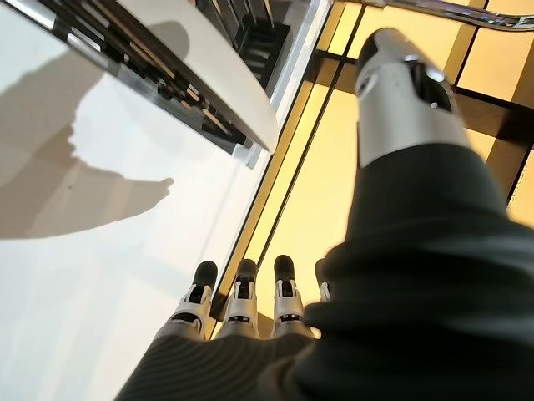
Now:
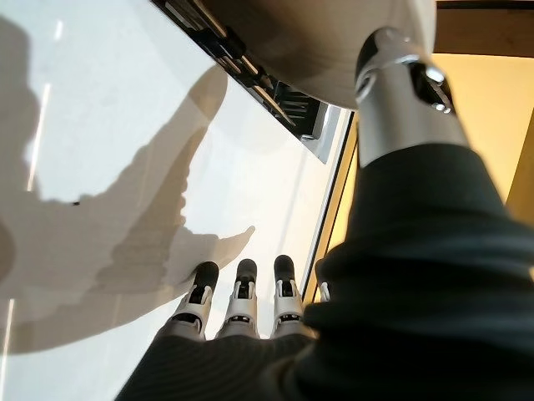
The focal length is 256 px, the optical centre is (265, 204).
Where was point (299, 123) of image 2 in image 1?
[234, 133]
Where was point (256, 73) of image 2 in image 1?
[197, 98]
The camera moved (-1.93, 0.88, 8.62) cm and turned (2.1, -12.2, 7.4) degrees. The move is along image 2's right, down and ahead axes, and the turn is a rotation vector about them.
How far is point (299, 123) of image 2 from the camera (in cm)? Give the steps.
Match in image 1: (234, 133)
Lens distortion: small
Without the rotation = (234, 133) rotated by (-2.1, 12.2, -7.4) degrees = (280, 144)
Disparity in y = 144 - 123 = 21 px
Pixels from centre = 144 - 204 = -60 px
Depth = (focal length * move down - pixels from centre * move ahead) / disparity = (256 * 0.88 - (-60) * 8.62) / 21 = (225.28 - (-517.2)) / 21 = 742.48 / 21 = 35.4 cm
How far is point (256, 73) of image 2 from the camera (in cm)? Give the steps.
Match in image 1: (197, 98)
Lens distortion: small
Without the rotation = (197, 98) rotated by (-2.1, 12.2, -7.4) degrees = (242, 118)
Disparity in y = 118 - 73 = 45 px
Pixels from centre = 118 - 204 = -86 px
Depth = (focal length * move down - pixels from centre * move ahead) / disparity = (256 * 0.88 - (-86) * 8.62) / 45 = (225.28 - (-741.32)) / 45 = 966.6 / 45 = 21.5 cm
